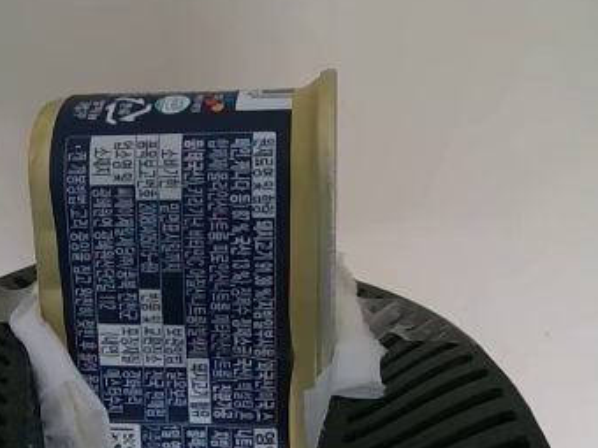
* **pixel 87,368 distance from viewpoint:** 10.2 cm
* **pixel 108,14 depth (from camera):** 18.4 cm
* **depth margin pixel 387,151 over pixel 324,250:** 10.6 cm
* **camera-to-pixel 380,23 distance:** 19.4 cm
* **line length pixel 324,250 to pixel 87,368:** 4.1 cm
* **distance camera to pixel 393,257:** 21.3 cm
